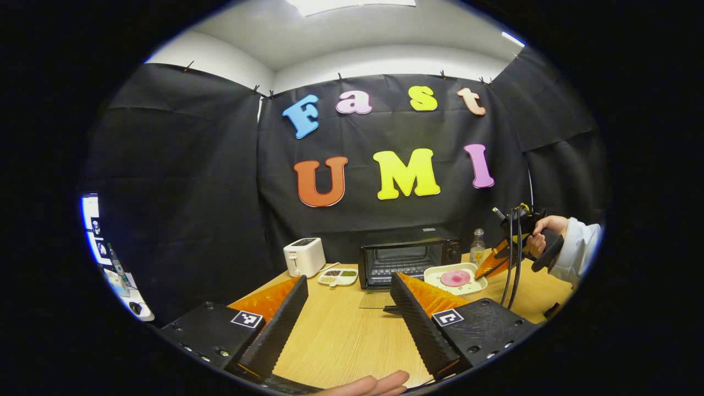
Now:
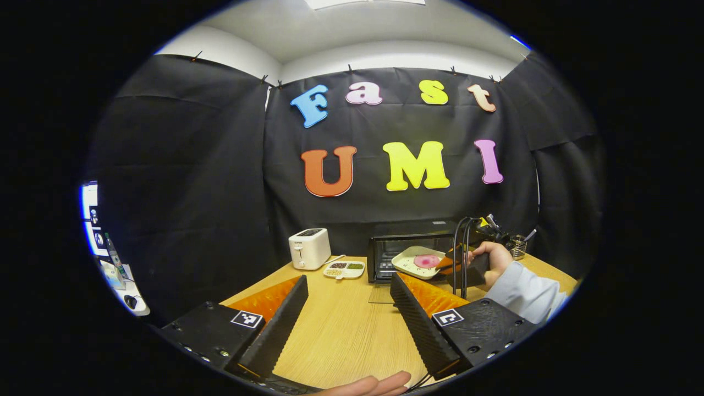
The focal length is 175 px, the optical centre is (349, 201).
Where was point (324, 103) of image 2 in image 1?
[315, 113]
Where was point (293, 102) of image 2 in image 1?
[285, 113]
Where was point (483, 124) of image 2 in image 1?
[473, 128]
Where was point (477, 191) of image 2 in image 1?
[468, 196]
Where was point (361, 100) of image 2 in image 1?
[351, 110]
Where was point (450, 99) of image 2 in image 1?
[440, 104]
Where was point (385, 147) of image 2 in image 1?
[375, 156]
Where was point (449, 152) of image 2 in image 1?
[439, 158]
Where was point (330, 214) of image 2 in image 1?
[323, 223]
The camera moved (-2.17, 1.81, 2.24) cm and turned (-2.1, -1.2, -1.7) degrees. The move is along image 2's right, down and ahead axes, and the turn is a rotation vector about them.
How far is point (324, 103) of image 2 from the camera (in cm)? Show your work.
In image 1: (315, 113)
Lens distortion: too large to triangulate
Depth by eye ≈ 90.0 cm
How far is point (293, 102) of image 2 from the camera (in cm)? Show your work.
In image 1: (285, 113)
Lens distortion: too large to triangulate
Depth by eye ≈ 92.4 cm
